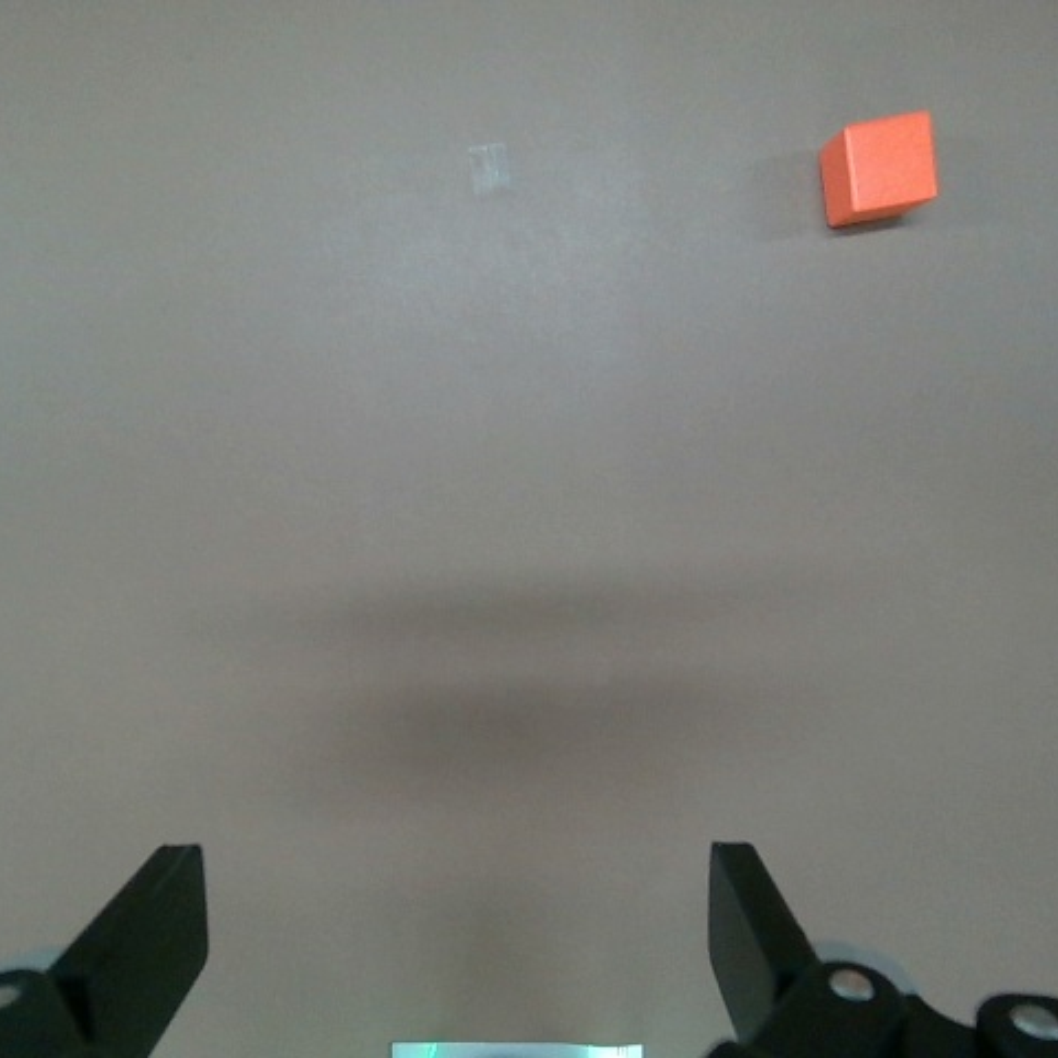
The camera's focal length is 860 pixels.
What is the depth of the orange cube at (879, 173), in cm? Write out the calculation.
Real span ~ 5.5 cm
Opposite edges: (871, 121), (887, 217)
Apparent span = sqrt((887 - 871)**2 + (217 - 121)**2) = 97 px
Distance = focal length * real span / apparent span = 860 * 5.5 / 97 = 48.8 cm
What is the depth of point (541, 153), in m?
0.54
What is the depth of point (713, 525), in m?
0.58
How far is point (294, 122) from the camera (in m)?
0.54
